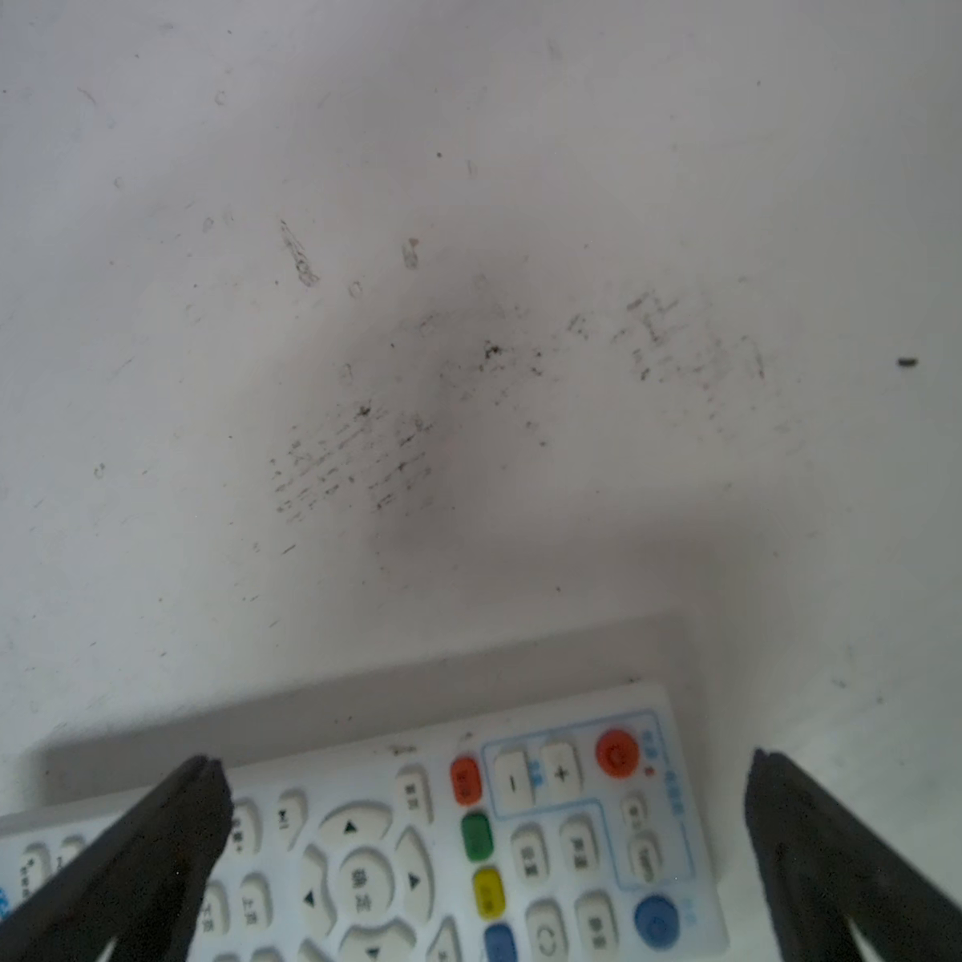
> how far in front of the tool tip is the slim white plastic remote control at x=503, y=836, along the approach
0.9 cm
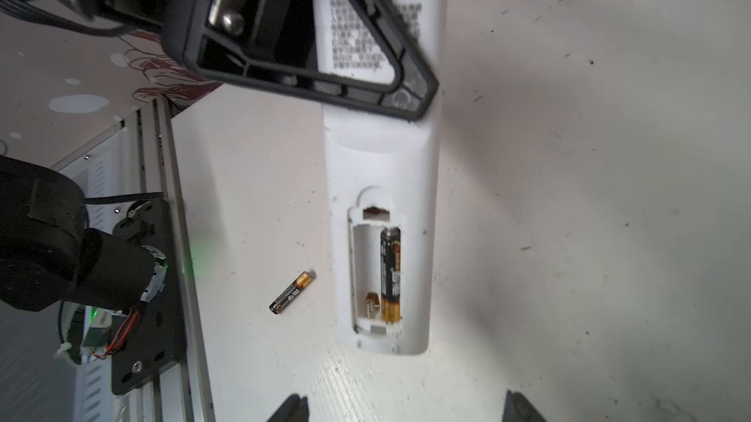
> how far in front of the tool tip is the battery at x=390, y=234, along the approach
5.5 cm
